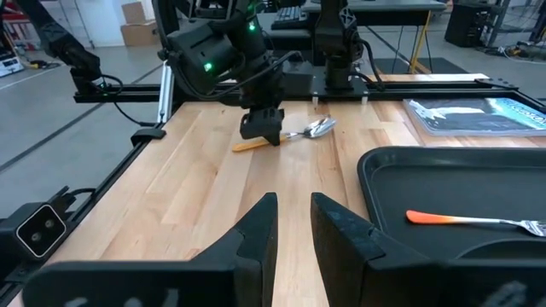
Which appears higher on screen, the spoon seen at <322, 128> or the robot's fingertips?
the spoon seen at <322, 128>
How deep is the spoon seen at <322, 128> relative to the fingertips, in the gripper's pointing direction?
39.0 centimetres
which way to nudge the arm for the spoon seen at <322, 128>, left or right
right
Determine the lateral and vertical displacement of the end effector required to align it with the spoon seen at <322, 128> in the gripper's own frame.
right: 8.0 centimetres, then down: 7.6 centimetres
